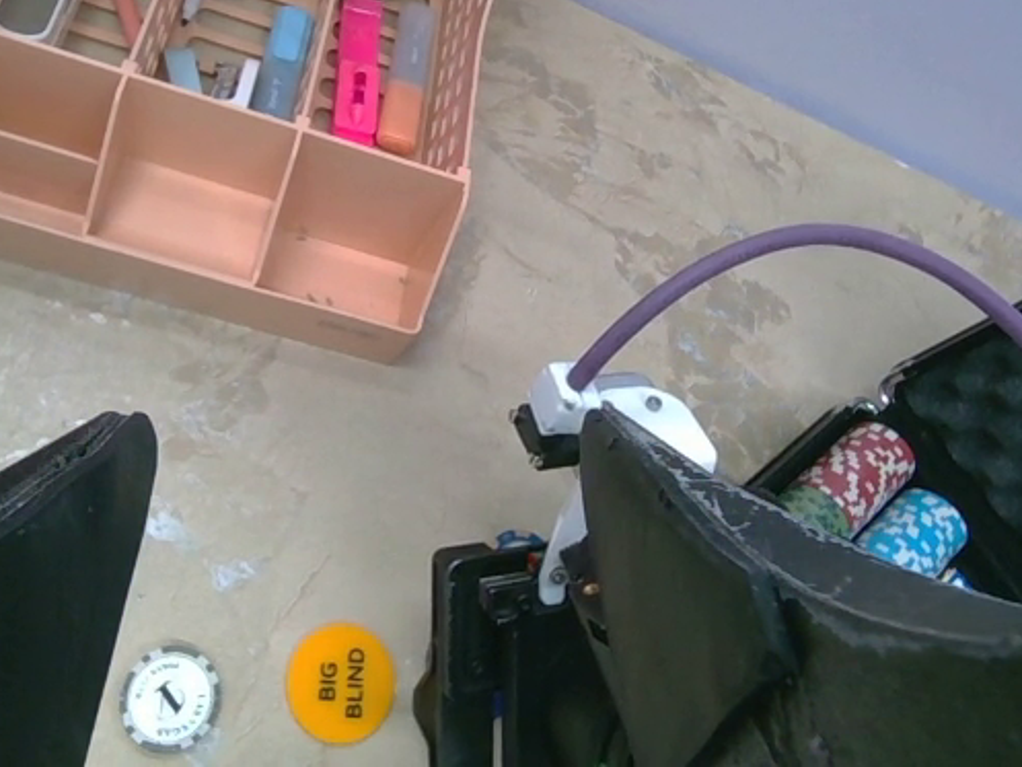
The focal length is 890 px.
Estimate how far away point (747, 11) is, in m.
0.610
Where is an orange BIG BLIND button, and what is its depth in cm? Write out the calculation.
Position in the image: (340, 669)
Opposite edges: (286, 683), (393, 683)
Size in pixels = 393 − 286 = 107 px
Real size ≈ 4.7 cm
Depth = focal length × real size ÷ size in pixels = 890 × 4.7 ÷ 107 = 39.1 cm
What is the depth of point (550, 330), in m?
0.503
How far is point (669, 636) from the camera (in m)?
0.100
